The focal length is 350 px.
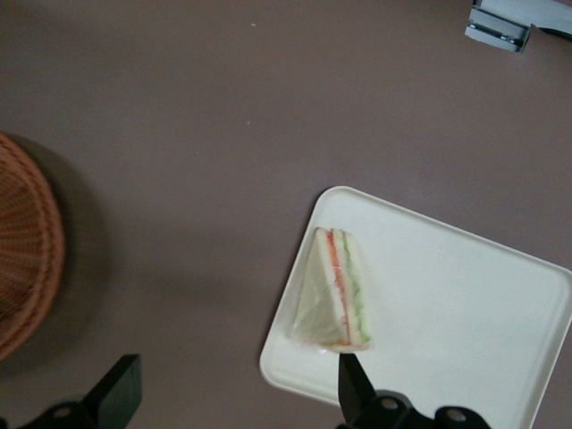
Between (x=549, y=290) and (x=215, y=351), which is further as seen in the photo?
(x=549, y=290)

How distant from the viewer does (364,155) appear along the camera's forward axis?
1.462 ft

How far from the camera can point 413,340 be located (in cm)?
45.0

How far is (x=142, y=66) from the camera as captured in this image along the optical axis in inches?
16.64

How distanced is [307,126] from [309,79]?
60 mm

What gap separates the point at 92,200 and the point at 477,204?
1.607 ft

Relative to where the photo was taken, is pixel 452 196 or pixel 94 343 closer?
pixel 94 343

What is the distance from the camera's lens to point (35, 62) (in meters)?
0.41

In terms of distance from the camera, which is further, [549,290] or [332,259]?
[549,290]

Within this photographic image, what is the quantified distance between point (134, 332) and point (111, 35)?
1.190 feet

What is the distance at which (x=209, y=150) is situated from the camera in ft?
1.41

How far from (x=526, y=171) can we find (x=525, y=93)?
0.344 feet

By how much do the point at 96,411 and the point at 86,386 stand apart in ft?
1.27

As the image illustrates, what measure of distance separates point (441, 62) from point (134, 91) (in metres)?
0.40

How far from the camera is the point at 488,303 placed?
0.46m

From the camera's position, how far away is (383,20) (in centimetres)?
44.9

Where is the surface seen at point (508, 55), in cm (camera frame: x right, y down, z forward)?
(29.6, -21.9, 46.3)

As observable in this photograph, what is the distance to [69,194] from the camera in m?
0.41

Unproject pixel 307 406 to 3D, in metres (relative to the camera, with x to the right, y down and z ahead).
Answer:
(0.023, 0.238, 0.438)

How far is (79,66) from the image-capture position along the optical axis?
1.364 feet

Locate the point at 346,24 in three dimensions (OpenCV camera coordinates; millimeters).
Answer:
(75, -251, 444)
